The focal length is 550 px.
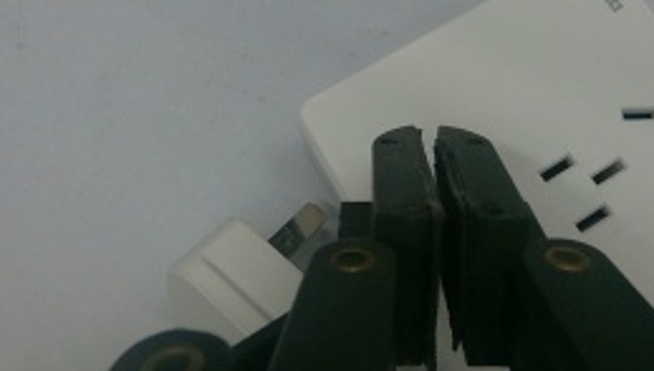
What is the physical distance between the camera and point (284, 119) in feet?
0.483

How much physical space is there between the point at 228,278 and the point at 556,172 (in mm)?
70

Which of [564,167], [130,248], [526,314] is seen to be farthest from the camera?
[130,248]

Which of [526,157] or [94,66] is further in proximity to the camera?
[94,66]

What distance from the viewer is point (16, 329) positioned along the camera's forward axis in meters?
0.142

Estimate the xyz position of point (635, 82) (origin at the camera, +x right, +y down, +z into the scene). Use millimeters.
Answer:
(69, -23, 115)

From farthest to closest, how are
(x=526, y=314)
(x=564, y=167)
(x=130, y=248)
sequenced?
1. (x=130, y=248)
2. (x=564, y=167)
3. (x=526, y=314)

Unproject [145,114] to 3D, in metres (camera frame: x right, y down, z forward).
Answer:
(-0.048, -0.019, 0.151)

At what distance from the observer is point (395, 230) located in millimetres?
76

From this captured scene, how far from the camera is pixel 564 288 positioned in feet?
0.207

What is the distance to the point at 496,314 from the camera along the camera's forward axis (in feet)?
0.244

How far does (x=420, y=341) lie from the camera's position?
79 millimetres

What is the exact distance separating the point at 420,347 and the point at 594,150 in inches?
2.49

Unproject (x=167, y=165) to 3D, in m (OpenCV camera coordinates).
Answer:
(-0.041, -0.006, 0.148)

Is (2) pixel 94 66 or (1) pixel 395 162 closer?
(1) pixel 395 162

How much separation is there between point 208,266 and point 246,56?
6.9 cm

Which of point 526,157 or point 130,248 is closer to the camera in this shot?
point 526,157

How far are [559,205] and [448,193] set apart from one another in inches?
1.66

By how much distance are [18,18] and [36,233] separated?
6.3 centimetres

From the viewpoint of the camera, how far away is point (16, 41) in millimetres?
159

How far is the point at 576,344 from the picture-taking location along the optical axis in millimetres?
55

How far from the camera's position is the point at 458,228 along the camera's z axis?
76mm

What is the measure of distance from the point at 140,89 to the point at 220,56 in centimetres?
2.3
